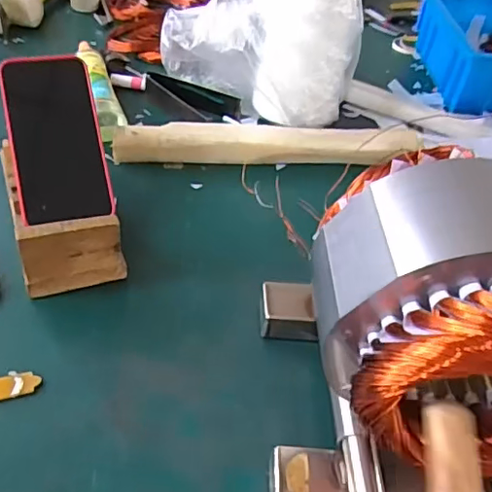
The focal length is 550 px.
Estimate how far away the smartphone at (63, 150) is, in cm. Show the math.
Opposite edges: (38, 57), (71, 220)
Actual size across the line of sight ≈ 15.0 cm
Size in the image = √((71 − 38)² + (220 − 57)²) = 166 px
Distance from the camera = focal length × actual size / size in the image = 550 × 15.0 / 166 = 49.7 cm
